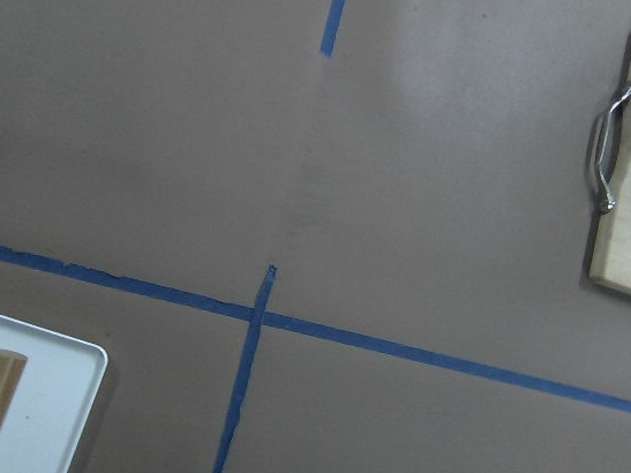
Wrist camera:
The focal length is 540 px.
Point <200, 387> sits 0.348 metres from the camera.
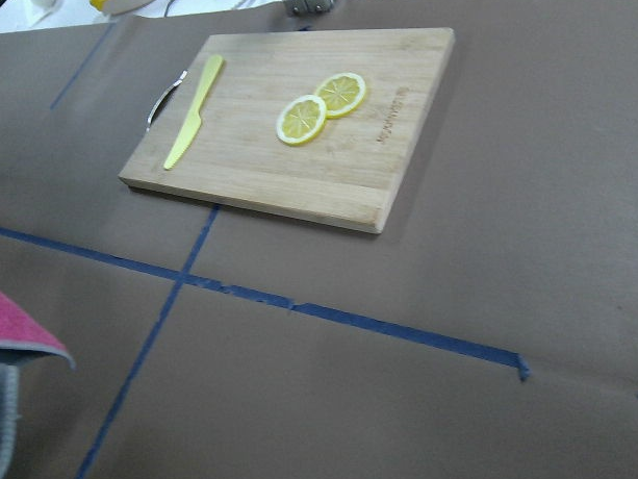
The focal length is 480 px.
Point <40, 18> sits 1.120 metres from the camera.
